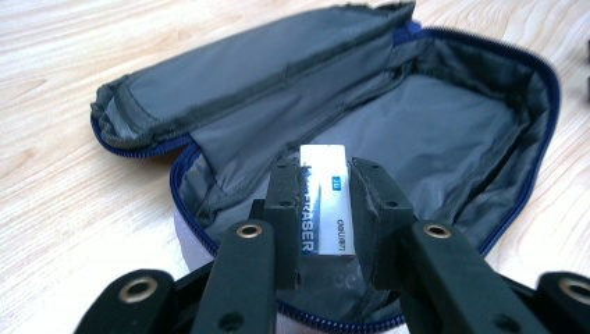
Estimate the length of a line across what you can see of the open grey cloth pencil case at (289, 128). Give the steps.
True size ≈ 23.5 cm
Opposite edges: (93, 128), (554, 128)
Apparent size = 554 − 93 = 461 px
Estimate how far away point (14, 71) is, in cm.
21.4
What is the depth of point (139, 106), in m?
0.16
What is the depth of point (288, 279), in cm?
7.7
